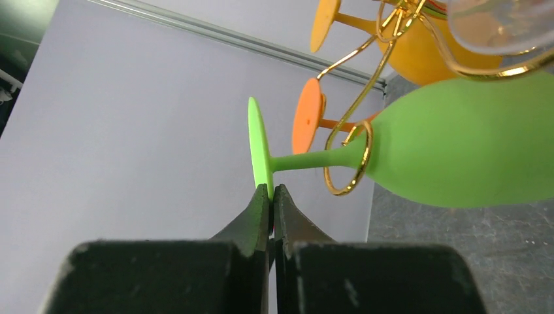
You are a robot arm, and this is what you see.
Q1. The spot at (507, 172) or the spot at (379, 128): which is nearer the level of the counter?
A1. spot at (507, 172)

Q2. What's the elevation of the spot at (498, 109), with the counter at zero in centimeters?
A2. 27.9

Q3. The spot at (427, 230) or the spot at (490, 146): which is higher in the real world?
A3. spot at (490, 146)

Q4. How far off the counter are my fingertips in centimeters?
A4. 37.4

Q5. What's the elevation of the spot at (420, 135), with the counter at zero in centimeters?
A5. 30.8

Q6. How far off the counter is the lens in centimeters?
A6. 40.2

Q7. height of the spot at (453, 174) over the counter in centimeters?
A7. 28.7

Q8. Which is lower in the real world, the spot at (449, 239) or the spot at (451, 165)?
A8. spot at (449, 239)

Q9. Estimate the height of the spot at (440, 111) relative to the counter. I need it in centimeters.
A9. 30.1

